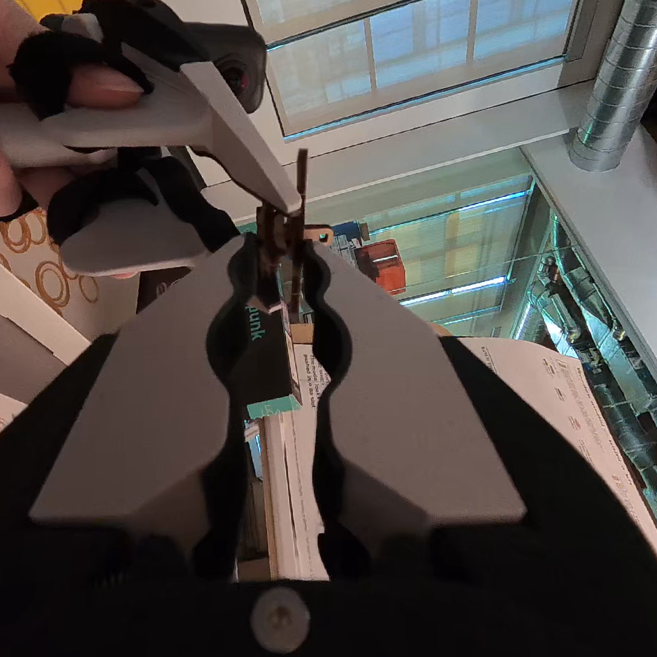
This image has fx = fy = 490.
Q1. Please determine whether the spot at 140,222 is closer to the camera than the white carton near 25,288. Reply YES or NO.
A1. YES.

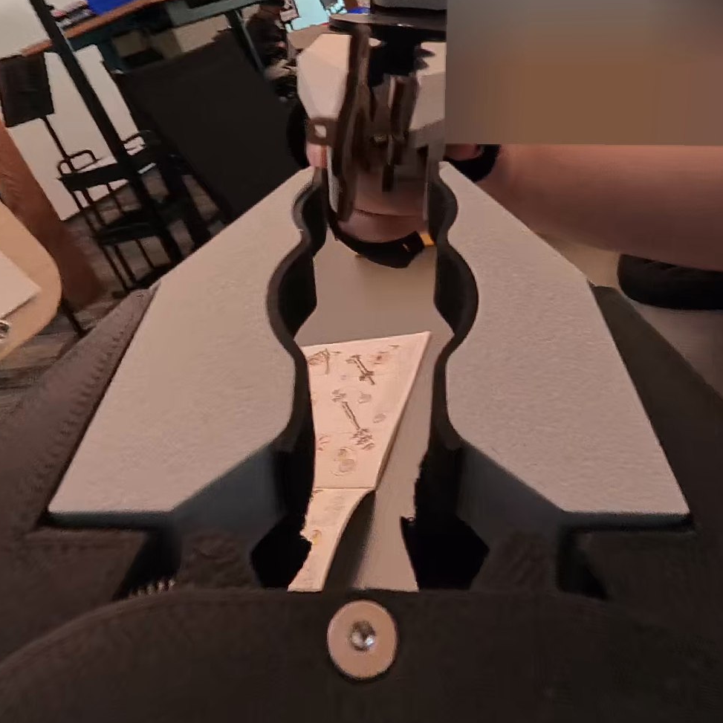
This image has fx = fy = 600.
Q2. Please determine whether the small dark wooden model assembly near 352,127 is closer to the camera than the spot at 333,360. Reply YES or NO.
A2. YES.

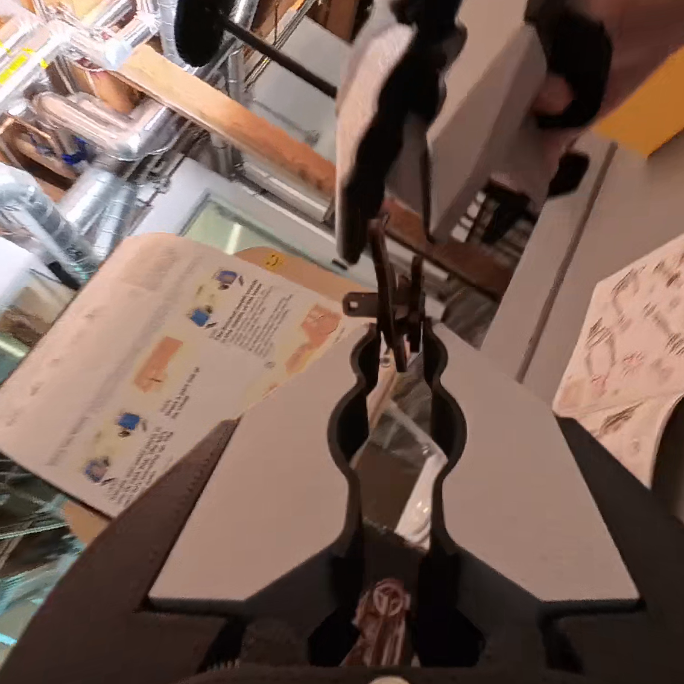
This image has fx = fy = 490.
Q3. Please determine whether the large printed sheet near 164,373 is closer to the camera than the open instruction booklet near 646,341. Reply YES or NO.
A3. NO.

